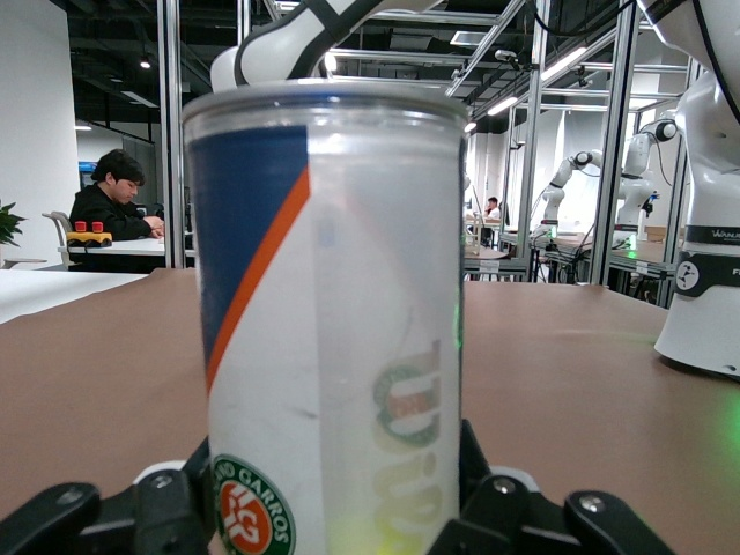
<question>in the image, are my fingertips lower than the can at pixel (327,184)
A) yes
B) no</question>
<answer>A) yes</answer>
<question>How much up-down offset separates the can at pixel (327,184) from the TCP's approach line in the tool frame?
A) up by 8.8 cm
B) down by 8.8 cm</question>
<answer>A) up by 8.8 cm</answer>
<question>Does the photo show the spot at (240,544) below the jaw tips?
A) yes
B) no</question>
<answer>A) yes</answer>
